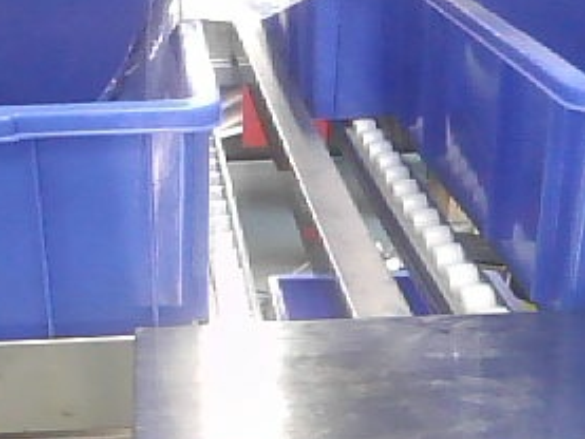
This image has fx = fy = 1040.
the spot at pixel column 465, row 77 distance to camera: 85.2 cm
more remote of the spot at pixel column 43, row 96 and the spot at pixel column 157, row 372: The spot at pixel column 43, row 96
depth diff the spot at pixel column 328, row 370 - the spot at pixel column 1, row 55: -43.3 cm
